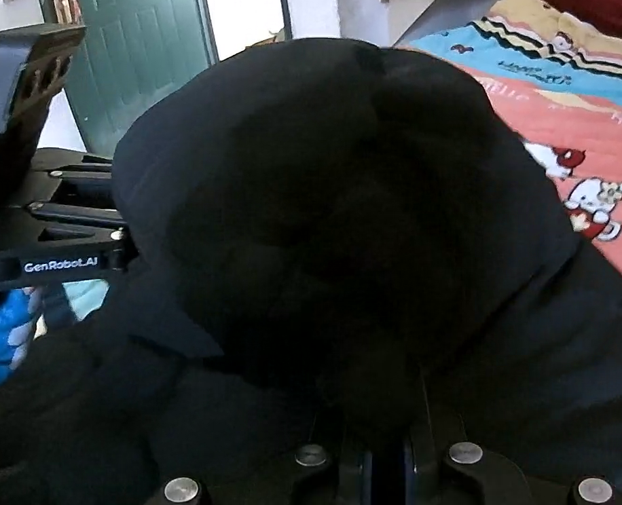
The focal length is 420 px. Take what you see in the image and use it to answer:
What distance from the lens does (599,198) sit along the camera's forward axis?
42.4 cm

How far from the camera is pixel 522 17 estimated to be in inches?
42.19

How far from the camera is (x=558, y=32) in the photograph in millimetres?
996

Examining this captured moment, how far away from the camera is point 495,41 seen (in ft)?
3.26

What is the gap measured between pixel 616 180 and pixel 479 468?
1.784ft

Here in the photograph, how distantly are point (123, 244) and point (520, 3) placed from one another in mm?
1471

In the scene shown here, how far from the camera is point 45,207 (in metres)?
0.17

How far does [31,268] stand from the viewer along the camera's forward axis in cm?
14.3

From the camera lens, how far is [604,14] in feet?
3.09

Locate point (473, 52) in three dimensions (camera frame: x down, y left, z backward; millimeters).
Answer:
(-536, -408, -953)

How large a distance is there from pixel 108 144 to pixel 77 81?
34.3 cm

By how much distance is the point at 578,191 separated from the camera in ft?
1.45

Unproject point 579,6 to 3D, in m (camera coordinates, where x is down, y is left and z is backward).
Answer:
(-0.838, -0.840, -0.992)

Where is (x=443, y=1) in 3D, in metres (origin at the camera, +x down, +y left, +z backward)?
(-0.857, -0.409, -1.175)

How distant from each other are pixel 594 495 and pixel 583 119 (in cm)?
72.7

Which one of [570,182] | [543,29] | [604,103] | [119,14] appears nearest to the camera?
[570,182]

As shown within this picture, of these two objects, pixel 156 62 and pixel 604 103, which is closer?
pixel 604 103

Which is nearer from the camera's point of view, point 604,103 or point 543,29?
point 604,103

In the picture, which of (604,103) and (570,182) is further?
(604,103)

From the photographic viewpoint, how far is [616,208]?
15.98 inches

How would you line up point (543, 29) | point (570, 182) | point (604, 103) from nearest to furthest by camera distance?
point (570, 182)
point (604, 103)
point (543, 29)

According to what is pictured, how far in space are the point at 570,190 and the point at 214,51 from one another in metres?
1.98

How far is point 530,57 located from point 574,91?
10.68 inches
